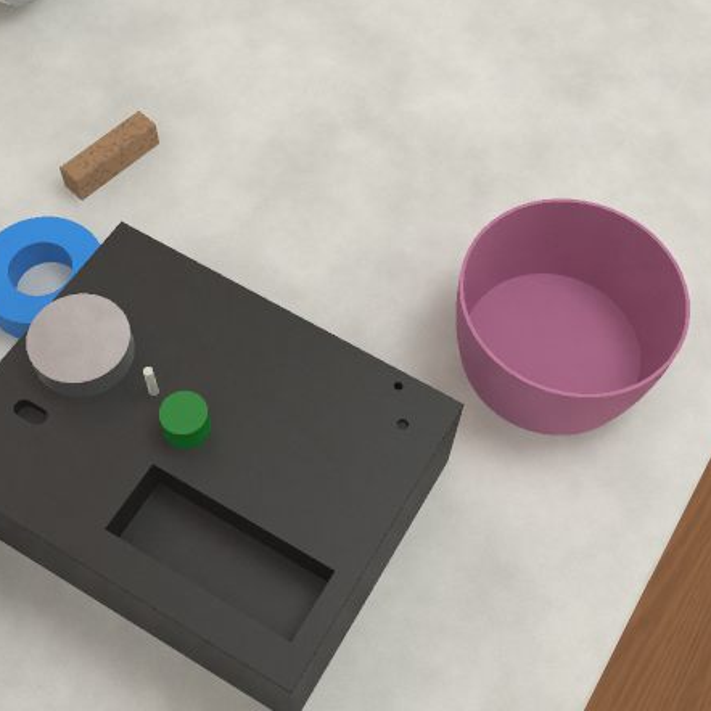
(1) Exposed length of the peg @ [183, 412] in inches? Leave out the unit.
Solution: 0.6
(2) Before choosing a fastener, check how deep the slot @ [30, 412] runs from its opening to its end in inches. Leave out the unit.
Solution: 0.3
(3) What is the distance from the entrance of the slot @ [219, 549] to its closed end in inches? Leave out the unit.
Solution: 0.8
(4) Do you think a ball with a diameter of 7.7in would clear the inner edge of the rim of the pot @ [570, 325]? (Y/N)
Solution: N
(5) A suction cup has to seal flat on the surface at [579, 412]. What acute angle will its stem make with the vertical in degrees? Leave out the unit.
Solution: 86
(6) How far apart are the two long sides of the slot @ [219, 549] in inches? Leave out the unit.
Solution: 1.3
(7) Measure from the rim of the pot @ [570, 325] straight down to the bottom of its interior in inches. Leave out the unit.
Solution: 2.2
